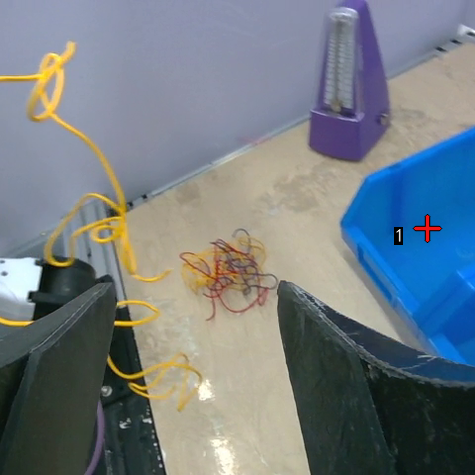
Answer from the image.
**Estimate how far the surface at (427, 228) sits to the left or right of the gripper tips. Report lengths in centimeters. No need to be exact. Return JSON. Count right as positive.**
{"right_cm": 29}

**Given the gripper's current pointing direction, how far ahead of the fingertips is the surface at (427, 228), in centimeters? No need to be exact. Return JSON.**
{"value_cm": 24}

